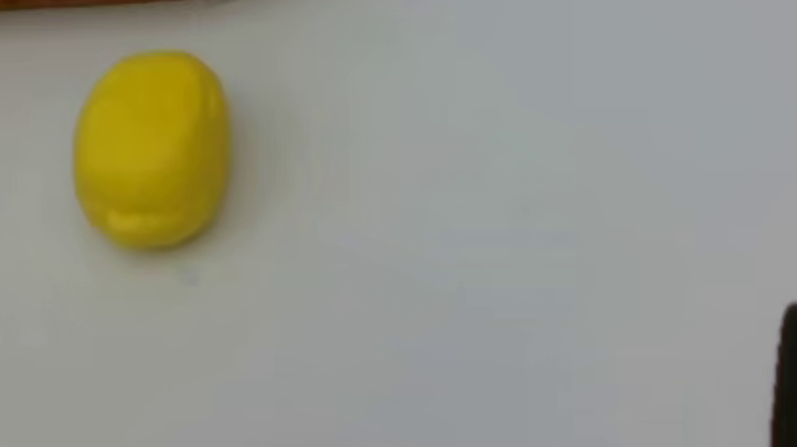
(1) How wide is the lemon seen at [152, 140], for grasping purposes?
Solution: 6.0 cm
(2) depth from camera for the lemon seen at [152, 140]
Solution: 42.2 cm
